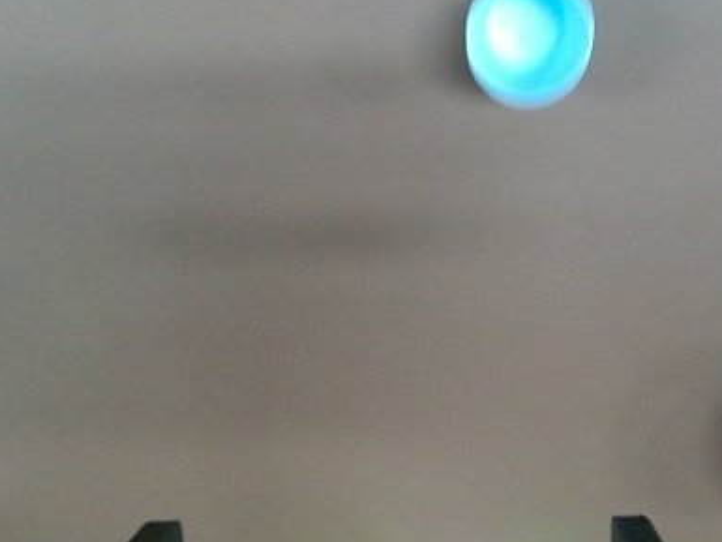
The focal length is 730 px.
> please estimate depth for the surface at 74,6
The surface at 74,6 sits about 54.4 cm away.
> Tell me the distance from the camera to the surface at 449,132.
It's 53.3 cm away.
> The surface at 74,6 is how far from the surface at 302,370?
It comes to 32.9 cm.
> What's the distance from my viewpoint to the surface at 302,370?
Its depth is about 63.4 cm.
